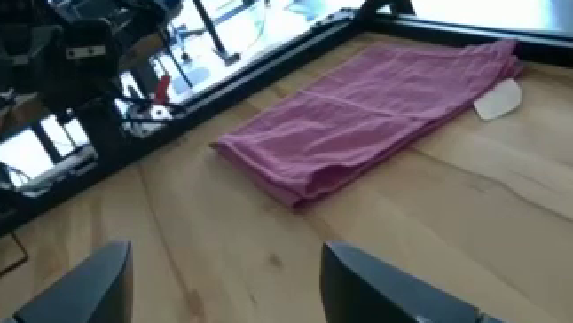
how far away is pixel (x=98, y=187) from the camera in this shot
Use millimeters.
720 millimeters.

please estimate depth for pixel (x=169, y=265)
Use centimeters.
48.1 centimeters.

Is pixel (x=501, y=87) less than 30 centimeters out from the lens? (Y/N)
N.

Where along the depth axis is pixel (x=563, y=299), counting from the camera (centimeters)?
30.9 centimeters.

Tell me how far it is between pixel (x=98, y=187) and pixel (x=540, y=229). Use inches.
20.9 inches.

